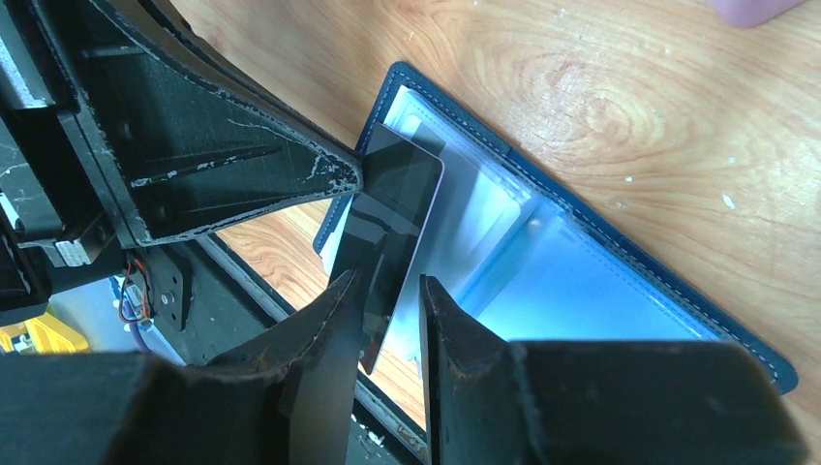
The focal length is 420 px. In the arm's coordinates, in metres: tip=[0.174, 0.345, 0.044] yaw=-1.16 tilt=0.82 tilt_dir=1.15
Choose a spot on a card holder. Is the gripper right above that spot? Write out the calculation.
Card holder: pixel (534, 263)
Spot straight below the gripper: (412, 268)
Offset right in the picture ≈ 0.042 m
Offset up in the picture ≈ 0.007 m
Picture right, in the arm's axes = (cos(yaw), sin(yaw)) = (cos(-1.16), sin(-1.16)) = (0.399, -0.917)
Picture up, in the arm's axes = (-sin(yaw), cos(yaw)) = (0.917, 0.399)
Move = offset right × picture right + offset up × picture up = 0.042 × (0.399, -0.917) + 0.007 × (0.917, 0.399) = (0.023, -0.036) m
Goal = tip + move = (0.174, 0.345) + (0.023, -0.036) = (0.197, 0.309) m
Distance to move = √(0.023² + (-0.036)²) = 0.043 m
Lined up (within 0.02 m)? 0.043 ≥ 0.02, so no
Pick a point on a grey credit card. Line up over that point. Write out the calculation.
Grey credit card: pixel (388, 213)
Spot straight below the gripper: (412, 268)
Offset right in the picture ≈ -0.012 m
Offset up in the picture ≈ 0.020 m
Picture right, in the arm's axes = (cos(yaw), sin(yaw)) = (cos(-1.16), sin(-1.16)) = (0.399, -0.917)
Picture up, in the arm's axes = (-sin(yaw), cos(yaw)) = (0.917, 0.399)
Move = offset right × picture right + offset up × picture up = -0.012 × (0.399, -0.917) + 0.020 × (0.917, 0.399) = (0.014, 0.019) m
Goal = tip + move = (0.174, 0.345) + (0.014, 0.019) = (0.188, 0.364) m
Distance to move = √(0.014² + 0.019²) = 0.024 m
Lined up before the move (within 0.02 m)? 0.024 ≥ 0.02, so no
